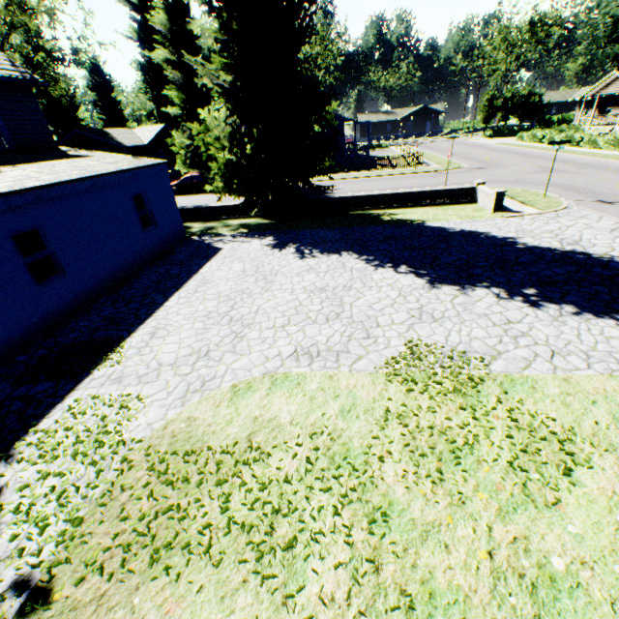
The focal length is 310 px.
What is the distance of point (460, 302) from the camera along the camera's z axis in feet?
25.5

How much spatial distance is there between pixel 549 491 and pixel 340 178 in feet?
90.9

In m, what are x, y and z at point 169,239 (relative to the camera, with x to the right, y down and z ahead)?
(-6.48, -3.25, 14.36)

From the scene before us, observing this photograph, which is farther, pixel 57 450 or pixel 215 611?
pixel 57 450

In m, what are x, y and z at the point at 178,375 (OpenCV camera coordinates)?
(-2.68, 1.35, 6.32)

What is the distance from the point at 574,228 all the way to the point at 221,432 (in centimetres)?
1373

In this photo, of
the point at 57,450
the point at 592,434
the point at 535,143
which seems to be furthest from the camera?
the point at 535,143

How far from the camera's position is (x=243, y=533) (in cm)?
369

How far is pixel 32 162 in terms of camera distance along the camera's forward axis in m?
10.6

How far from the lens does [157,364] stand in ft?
22.0

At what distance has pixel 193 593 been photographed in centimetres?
325

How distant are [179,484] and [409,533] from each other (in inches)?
120

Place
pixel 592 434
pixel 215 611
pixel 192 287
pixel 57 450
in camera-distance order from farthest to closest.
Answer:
pixel 192 287 > pixel 57 450 > pixel 592 434 > pixel 215 611

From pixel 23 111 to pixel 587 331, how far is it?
67.7 ft

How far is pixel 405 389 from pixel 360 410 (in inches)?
36.0

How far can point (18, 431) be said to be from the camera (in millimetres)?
5406

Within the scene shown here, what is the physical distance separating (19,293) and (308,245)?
9.08 meters

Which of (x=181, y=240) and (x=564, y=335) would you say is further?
(x=181, y=240)

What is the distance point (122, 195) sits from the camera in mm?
11477

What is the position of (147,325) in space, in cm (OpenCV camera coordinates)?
(-430, 42, 821)

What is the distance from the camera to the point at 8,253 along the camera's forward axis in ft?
25.2

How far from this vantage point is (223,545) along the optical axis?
360 centimetres

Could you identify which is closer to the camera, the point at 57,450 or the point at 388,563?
the point at 388,563
